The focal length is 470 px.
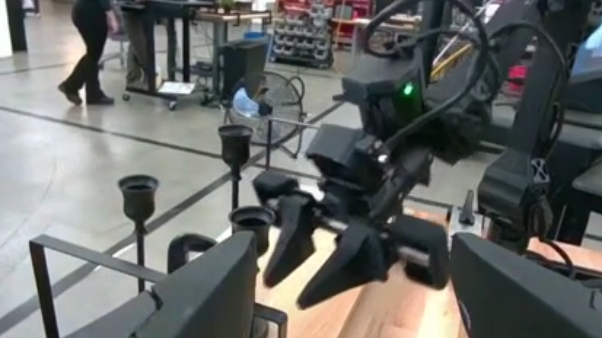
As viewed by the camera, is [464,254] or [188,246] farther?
[188,246]

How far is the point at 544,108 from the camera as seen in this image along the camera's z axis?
54.5 cm

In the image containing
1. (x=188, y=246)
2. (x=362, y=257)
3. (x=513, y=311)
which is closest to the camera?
(x=513, y=311)

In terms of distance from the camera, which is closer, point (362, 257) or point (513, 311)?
point (513, 311)

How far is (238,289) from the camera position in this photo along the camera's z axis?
87mm

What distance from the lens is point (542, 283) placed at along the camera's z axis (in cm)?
7.7

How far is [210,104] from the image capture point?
172.28 inches

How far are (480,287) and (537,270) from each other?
0.039ft

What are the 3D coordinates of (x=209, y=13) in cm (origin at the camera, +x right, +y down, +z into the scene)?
(-74.8, -127.0, 387.8)

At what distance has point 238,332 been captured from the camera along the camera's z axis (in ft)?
0.291

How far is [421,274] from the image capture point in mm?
420

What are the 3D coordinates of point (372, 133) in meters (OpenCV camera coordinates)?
(0.063, -0.031, 0.412)

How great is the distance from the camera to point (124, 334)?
0.061m

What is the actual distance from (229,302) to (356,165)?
1.037ft

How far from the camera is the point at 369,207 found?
1.306ft

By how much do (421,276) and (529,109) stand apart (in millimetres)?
270

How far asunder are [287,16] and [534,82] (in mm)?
4653

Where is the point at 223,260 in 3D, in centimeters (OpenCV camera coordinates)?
(-1.4, 1.7, 8.8)

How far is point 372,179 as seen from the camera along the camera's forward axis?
398mm

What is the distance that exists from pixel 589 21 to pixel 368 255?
14.81 inches

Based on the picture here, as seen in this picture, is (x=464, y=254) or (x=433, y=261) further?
(x=433, y=261)

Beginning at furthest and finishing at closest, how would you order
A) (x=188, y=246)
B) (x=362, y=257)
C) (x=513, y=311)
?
(x=188, y=246)
(x=362, y=257)
(x=513, y=311)

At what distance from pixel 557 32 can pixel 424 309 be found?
18.14 inches
